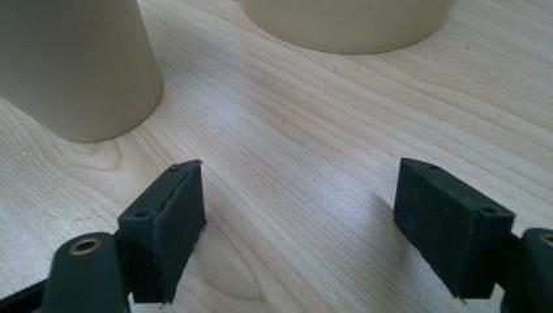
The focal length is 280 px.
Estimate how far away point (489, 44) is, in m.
0.151
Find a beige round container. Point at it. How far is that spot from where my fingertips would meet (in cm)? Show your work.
Where the fingertips would meet: pixel (298, 178), depth ≈ 11.2 cm
Beige round container: pixel (341, 26), depth ≈ 13.3 cm
Ahead = object depth - fingertip depth = 13.3 - 11.2 = 2.1 cm
Right of the fingertips ≈ 2.2 cm
Down from the fingertips ≈ -7.0 cm
Total distance = √(ahead² + right² + down²) = √(2.1² + 2.2² + (-7.0)²) = 7.6 cm
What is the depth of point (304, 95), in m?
0.133
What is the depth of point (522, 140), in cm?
12.1
